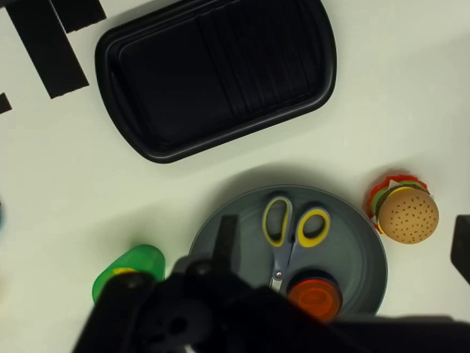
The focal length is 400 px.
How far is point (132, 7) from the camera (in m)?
0.43
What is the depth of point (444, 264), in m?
0.52
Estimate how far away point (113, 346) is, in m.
0.09
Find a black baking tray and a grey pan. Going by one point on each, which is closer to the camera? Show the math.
Black baking tray: at (216, 67), depth ≈ 44.6 cm
Grey pan: at (348, 255), depth ≈ 51.2 cm
Compare the depths: 44.6 < 51.2
Answer: black baking tray
